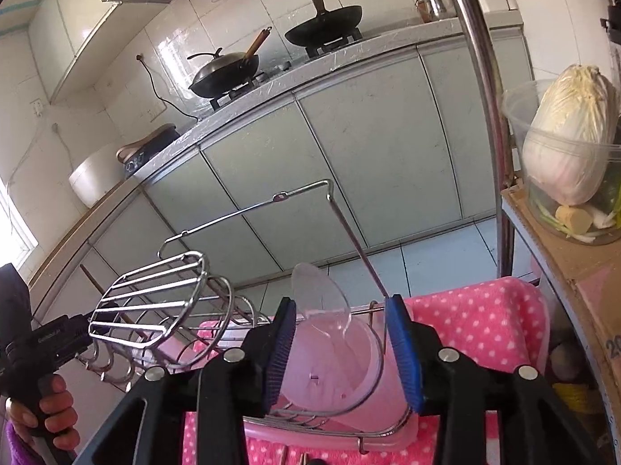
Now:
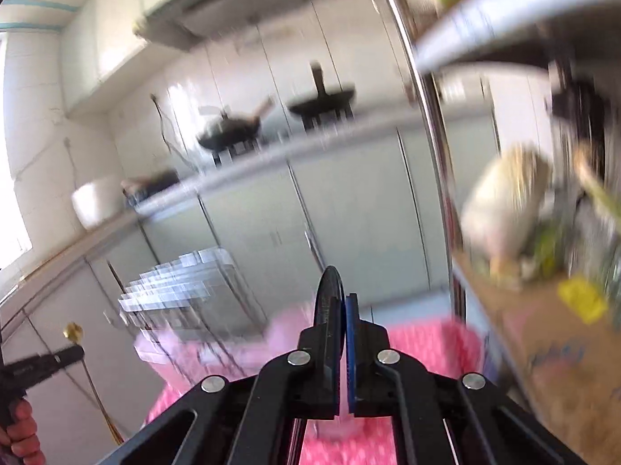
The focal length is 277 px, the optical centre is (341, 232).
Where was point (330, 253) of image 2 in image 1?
[354, 188]
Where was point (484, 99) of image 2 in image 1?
[511, 13]
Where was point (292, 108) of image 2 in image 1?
[290, 35]
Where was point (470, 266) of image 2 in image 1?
[528, 208]
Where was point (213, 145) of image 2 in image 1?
[209, 91]
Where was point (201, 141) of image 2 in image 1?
[195, 88]
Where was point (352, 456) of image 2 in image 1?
out of view
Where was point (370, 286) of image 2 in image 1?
[401, 222]
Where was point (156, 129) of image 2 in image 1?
[147, 88]
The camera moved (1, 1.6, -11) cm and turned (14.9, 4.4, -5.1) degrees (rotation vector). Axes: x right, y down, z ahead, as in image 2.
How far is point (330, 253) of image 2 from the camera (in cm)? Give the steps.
In image 1: (354, 188)
Lens distortion: small
Corrected for the turn = (354, 188) rotated by (-14.9, -4.4, 5.1) degrees = (333, 261)
Parallax in y = 261 - 253 = 8 px, too small to triangulate
Estimated depth ~ 106.5 cm
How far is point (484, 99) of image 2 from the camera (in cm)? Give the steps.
In image 1: (511, 13)
Lens distortion: too large to triangulate
Estimated depth ~ 81.6 cm
